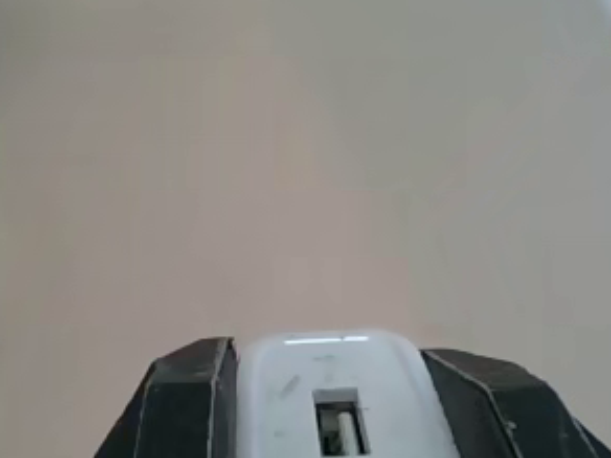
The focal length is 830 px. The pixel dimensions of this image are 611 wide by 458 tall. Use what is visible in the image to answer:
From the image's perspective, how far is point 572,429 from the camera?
74mm

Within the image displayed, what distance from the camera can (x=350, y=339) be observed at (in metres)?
0.097

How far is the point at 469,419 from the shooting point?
0.078 metres

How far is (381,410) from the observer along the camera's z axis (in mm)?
85

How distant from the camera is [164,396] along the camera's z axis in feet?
0.250

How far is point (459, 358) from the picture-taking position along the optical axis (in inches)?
3.60

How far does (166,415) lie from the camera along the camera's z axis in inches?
2.88
